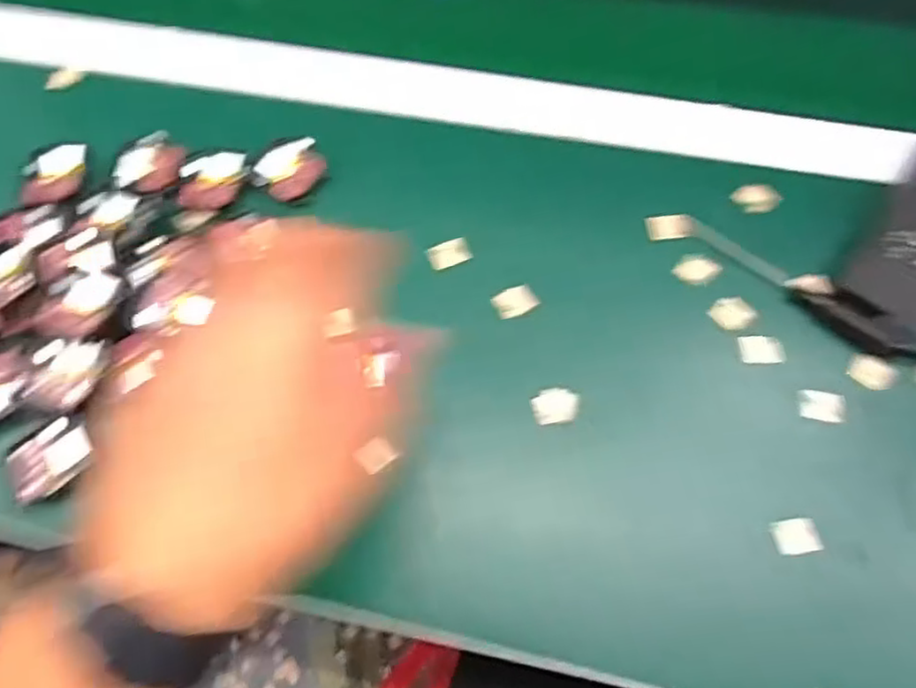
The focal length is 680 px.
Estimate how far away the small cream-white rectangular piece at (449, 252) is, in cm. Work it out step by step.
Edges: (428, 262), (469, 246)
True size ≈ 2.6 cm
Size in the image = √((469 − 428)² + (262 − 246)²) = 44 px
Distance from the camera = focal length × true size / size in the image = 680 × 2.6 / 44 = 40.2 cm
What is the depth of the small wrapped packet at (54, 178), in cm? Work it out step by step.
Edges: (22, 175), (86, 175)
True size ≈ 4.2 cm
Size in the image = 86 − 22 = 64 px
Distance from the camera = focal length × true size / size in the image = 680 × 4.2 / 64 = 44.6 cm
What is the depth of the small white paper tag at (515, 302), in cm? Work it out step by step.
Edges: (496, 312), (534, 292)
True size ≈ 2.5 cm
Size in the image = √((534 − 496)² + (312 − 292)²) = 43 px
Distance from the camera = focal length × true size / size in the image = 680 × 2.5 / 43 = 39.5 cm
